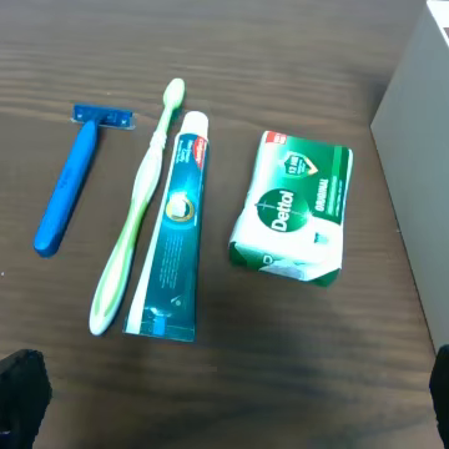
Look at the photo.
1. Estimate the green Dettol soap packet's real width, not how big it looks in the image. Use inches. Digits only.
2.0
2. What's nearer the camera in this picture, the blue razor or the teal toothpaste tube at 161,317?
teal toothpaste tube
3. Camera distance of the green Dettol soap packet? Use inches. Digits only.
8.0
